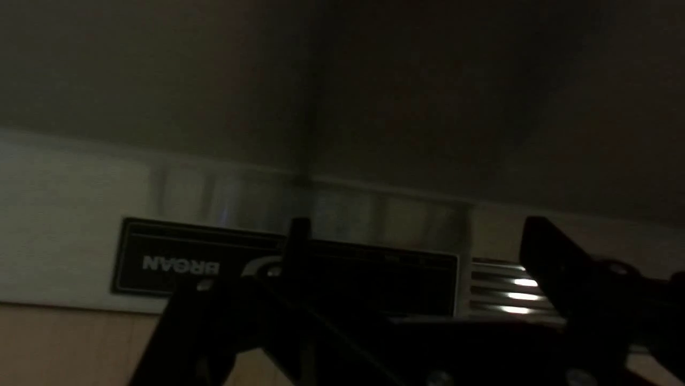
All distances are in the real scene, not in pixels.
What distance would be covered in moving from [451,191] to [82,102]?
152 mm

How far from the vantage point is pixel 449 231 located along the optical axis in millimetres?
183

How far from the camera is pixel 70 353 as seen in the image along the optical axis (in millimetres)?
151

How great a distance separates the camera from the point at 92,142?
6.15 inches

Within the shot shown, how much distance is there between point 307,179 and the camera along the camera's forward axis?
17.3 centimetres

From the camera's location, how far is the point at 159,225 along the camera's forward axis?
6.30 inches

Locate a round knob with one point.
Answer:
[250, 268]

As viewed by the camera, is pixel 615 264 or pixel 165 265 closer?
pixel 615 264

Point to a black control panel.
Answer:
(176, 257)

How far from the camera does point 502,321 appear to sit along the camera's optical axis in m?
0.097

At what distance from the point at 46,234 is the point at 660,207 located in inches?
10.66

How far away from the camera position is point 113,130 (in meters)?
0.151

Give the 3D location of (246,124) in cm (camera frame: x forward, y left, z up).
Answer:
(14.8, 3.7, 2.6)

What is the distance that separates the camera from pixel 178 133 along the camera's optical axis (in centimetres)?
15.1

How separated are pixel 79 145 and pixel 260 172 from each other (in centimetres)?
7.1

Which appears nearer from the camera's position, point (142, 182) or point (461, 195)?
point (142, 182)

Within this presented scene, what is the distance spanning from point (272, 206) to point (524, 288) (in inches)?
4.93

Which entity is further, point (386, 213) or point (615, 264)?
point (386, 213)

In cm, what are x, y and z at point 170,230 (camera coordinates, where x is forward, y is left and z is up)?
(16.1, 7.1, -1.5)
